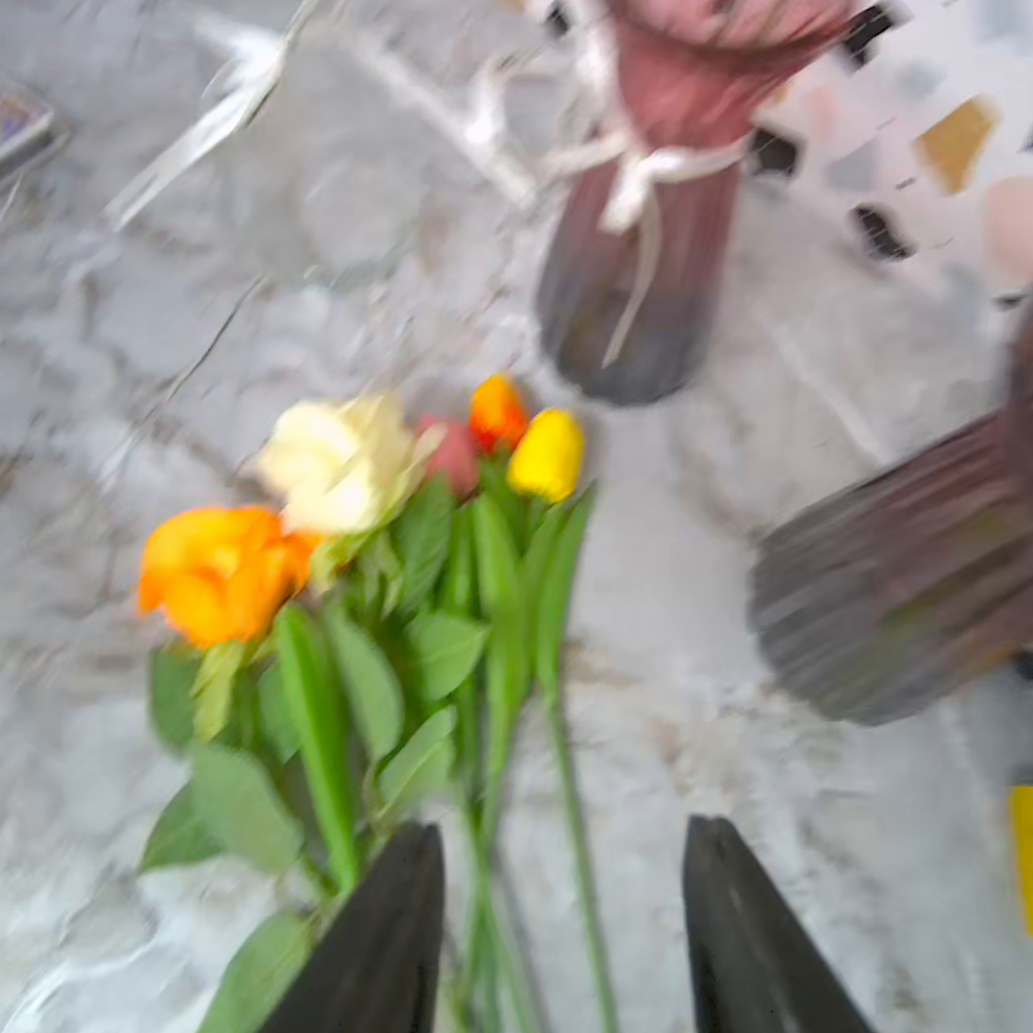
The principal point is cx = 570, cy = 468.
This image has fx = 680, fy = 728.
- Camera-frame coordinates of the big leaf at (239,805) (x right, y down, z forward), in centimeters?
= (-13.5, 13.1, 28.2)
